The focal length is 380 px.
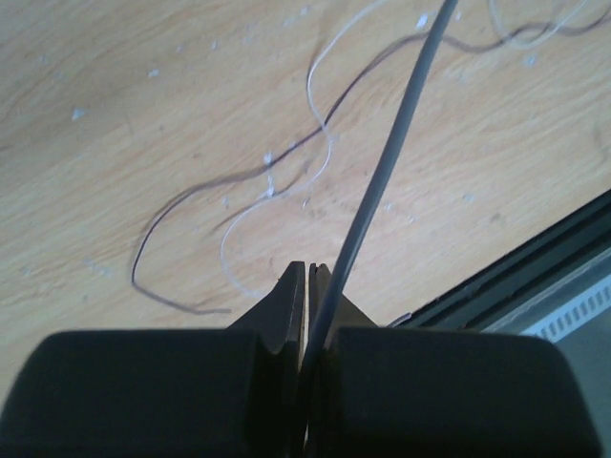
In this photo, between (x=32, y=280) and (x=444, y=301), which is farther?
(x=444, y=301)

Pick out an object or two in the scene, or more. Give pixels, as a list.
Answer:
- grey strand (382, 182)

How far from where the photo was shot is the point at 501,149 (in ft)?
1.201

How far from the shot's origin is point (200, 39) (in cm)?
29.5

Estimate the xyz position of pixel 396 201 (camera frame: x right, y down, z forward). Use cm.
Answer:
(8.6, -2.7, 35.6)

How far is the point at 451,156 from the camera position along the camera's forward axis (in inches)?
14.06

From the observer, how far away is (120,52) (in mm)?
286

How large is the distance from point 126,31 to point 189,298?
223mm

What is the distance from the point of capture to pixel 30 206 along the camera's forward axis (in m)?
0.296

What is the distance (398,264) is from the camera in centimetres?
37.0

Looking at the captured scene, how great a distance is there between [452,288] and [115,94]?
1.186ft

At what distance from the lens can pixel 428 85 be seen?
339 mm

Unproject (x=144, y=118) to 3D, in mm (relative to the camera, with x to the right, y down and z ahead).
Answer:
(-130, -89, 299)

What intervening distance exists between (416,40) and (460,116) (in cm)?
8.1

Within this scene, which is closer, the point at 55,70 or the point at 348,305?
the point at 348,305

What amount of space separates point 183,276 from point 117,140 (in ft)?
0.410

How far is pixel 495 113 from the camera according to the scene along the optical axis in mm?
357

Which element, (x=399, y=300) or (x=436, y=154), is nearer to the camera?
(x=436, y=154)
